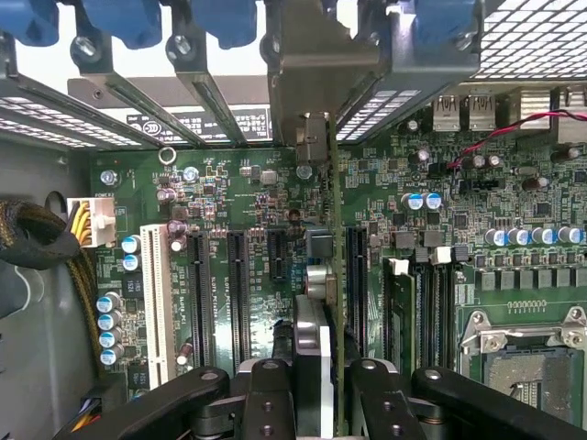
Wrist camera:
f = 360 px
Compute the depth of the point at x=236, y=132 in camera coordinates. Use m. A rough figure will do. Around 0.15 meters
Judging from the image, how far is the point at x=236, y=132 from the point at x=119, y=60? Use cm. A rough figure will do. Around 8 centimeters
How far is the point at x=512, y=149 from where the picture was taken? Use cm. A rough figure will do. Around 19 centimeters
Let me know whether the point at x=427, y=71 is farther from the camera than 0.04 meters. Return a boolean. True
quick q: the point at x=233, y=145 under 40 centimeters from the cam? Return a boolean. True
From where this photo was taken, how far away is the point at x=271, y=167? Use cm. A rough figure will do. Around 19 centimeters
